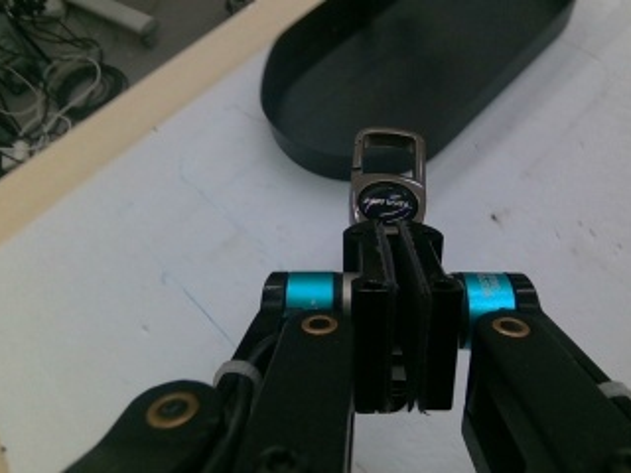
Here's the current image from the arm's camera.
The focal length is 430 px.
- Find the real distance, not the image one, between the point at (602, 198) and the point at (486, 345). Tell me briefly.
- roughly 25.5cm
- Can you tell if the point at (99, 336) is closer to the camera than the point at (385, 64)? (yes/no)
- yes
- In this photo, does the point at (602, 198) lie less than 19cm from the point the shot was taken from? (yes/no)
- no
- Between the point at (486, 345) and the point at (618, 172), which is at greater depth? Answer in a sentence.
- The point at (618, 172) is farther.
